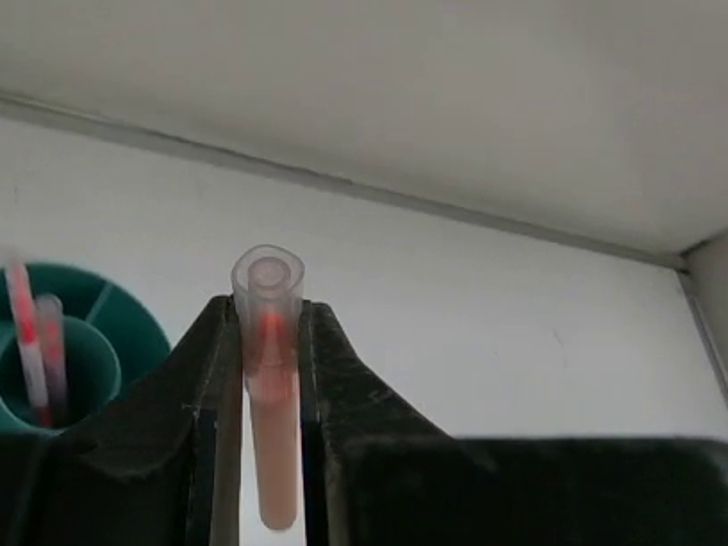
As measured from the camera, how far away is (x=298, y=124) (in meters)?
0.620

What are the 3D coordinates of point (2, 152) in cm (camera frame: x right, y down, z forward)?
(-27.1, -9.0, 49.7)

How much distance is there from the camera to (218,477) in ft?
0.250

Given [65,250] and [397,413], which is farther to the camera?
[65,250]

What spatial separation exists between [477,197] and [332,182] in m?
0.179

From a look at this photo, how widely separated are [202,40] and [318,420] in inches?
19.14

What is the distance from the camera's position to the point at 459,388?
2.127 ft

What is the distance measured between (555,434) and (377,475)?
0.696 m

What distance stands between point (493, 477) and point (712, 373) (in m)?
0.956

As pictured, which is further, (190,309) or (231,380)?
(190,309)

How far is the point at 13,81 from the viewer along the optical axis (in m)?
0.523

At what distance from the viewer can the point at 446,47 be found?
0.554m

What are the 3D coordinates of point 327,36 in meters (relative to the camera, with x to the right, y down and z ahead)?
(-0.028, -0.181, 0.527)

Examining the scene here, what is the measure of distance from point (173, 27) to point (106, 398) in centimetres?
28.5

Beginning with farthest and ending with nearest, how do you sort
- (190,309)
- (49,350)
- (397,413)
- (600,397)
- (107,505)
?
(600,397), (190,309), (49,350), (397,413), (107,505)

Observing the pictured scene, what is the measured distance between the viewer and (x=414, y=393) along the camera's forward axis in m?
0.616

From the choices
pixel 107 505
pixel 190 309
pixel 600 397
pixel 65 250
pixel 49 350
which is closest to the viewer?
pixel 107 505

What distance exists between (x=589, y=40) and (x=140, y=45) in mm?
356

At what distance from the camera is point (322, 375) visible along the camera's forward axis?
3.91 inches

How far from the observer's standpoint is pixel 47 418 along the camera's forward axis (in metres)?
0.366

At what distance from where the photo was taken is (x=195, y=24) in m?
0.498

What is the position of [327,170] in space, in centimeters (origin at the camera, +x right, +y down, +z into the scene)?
(-3.7, -10.2, 68.8)

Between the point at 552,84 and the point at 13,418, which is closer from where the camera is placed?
the point at 13,418
